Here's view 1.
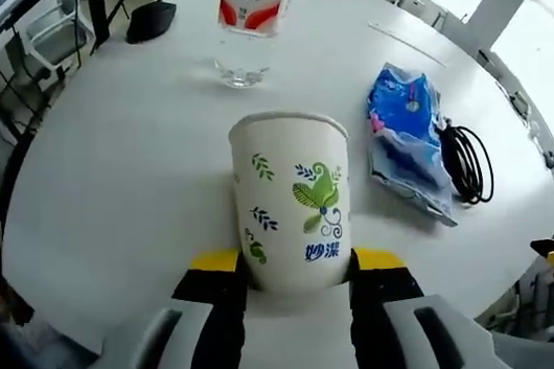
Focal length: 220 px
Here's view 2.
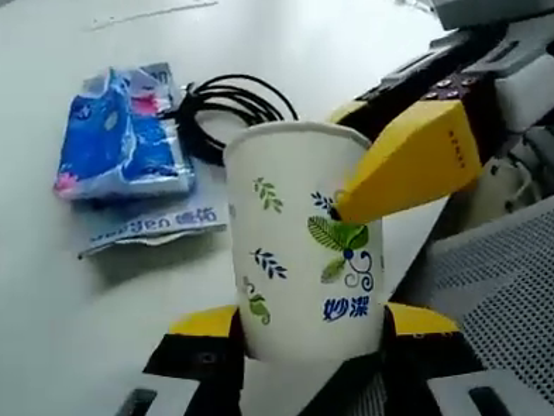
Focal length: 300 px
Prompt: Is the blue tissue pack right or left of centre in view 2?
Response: left

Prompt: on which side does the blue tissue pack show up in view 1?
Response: right

